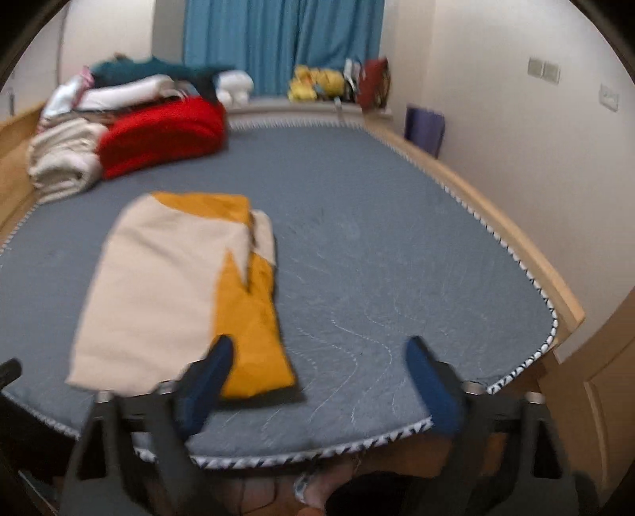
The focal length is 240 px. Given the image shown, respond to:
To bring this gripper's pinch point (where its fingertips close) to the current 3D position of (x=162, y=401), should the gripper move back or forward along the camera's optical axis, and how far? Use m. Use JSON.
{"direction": "back", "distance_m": 0.065}

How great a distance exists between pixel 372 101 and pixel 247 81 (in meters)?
0.741

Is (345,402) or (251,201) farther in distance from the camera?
(251,201)

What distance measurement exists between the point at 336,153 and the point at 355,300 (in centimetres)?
70.0

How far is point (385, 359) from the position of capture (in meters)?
0.308

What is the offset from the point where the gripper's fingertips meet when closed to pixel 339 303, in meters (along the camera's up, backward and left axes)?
(-0.017, -0.245, -0.033)

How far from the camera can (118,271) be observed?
0.271 m

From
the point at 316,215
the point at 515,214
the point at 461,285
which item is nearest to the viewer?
the point at 461,285

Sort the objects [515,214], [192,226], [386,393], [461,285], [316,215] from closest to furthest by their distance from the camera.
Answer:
[386,393]
[192,226]
[461,285]
[316,215]
[515,214]

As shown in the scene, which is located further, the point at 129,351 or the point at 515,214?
the point at 515,214

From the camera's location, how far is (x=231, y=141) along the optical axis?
973 mm

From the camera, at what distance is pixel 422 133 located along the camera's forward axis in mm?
1102

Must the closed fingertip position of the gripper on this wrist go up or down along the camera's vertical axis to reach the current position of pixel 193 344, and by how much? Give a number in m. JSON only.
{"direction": "down", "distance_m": 0.047}

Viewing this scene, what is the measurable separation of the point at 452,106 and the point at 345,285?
4.162ft

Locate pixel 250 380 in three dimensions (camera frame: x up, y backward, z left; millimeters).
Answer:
(-113, -223, 68)

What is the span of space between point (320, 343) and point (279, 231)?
0.260 metres

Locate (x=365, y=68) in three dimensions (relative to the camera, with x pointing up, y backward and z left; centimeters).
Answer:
(125.6, -112.6, -29.9)

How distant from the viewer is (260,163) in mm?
767

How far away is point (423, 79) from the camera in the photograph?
3.530 ft

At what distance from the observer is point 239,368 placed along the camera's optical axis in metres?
0.225

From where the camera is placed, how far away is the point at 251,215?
0.419 meters

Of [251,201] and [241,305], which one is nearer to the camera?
[241,305]

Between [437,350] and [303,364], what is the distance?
0.197 m

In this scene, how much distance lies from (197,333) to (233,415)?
10.7 cm

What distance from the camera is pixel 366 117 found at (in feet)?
4.138

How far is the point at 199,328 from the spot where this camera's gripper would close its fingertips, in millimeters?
181

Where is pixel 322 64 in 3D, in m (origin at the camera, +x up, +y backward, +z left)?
(1.683, -1.493, -0.040)
